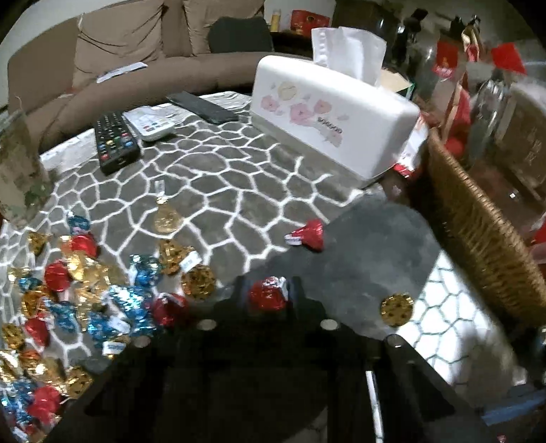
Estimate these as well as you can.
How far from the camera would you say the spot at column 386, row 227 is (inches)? 6.6 inches
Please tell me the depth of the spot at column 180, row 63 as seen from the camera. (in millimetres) 638 millimetres
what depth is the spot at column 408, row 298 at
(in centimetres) 10.9 centimetres
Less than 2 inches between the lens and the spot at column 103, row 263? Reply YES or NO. NO
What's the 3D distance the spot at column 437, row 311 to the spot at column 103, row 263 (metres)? 0.246 metres
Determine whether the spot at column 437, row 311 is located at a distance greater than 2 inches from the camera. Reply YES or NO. YES
